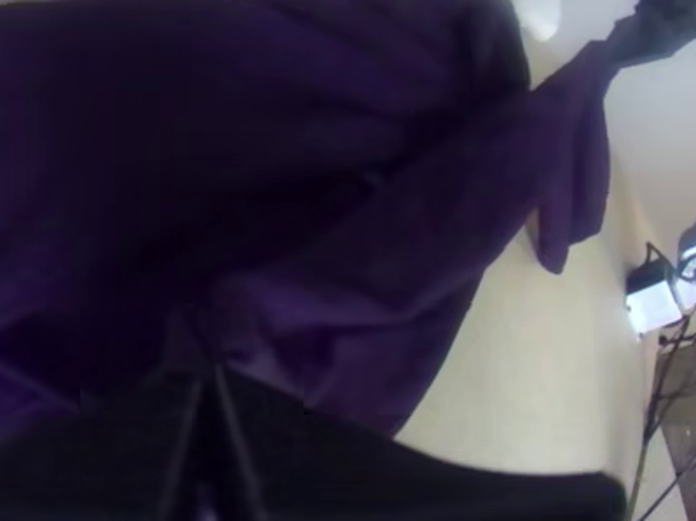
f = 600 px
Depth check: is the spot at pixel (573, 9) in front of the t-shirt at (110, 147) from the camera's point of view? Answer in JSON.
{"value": false}

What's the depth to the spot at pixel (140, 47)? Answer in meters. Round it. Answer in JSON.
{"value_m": 0.25}

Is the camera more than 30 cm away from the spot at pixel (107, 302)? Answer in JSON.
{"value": false}

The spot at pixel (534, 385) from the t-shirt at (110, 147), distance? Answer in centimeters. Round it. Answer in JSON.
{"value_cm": 35}

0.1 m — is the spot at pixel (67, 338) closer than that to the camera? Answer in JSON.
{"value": false}

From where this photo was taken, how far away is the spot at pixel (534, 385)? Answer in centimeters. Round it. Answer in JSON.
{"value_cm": 44}

